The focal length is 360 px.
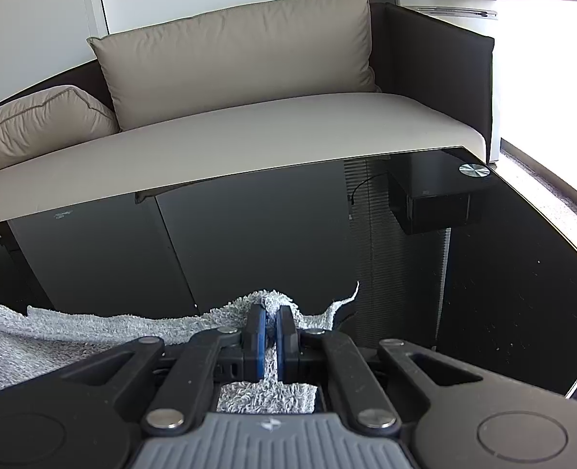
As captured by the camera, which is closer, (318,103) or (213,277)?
(213,277)

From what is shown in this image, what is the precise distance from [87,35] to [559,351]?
1698 mm

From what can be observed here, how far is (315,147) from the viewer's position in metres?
0.620

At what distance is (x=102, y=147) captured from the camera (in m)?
0.920

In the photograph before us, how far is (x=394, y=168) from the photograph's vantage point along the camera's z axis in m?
0.411

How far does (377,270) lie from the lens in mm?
262

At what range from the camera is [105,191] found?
597mm

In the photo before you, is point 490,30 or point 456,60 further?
point 490,30

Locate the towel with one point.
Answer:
(81, 326)

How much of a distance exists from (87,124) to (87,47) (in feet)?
1.527

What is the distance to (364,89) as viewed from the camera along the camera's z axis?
1082mm

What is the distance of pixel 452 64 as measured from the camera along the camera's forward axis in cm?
68.4

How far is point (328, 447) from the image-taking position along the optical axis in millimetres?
51

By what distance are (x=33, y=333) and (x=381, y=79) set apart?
120.5 cm

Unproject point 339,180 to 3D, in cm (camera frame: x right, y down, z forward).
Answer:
(5.8, -6.1, 40.0)

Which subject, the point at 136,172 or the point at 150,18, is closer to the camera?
the point at 136,172

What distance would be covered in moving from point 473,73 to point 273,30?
620 millimetres

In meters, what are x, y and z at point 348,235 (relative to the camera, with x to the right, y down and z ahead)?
(0.052, 0.001, 0.306)
